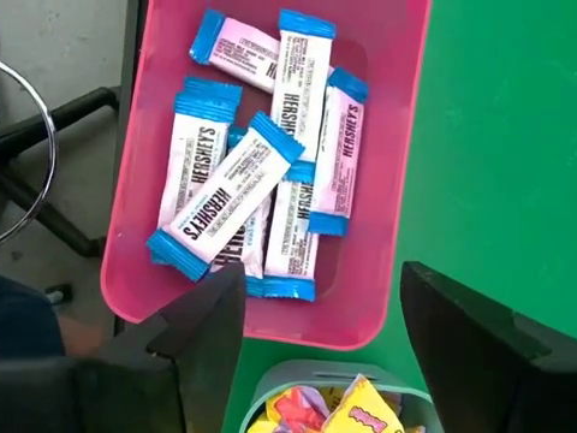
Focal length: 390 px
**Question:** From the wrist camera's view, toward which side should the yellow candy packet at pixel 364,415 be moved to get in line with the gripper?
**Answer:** Left

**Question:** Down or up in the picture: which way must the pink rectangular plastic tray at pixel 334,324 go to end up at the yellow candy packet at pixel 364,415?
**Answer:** Down

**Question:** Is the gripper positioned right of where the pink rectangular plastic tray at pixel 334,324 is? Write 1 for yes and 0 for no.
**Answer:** 0

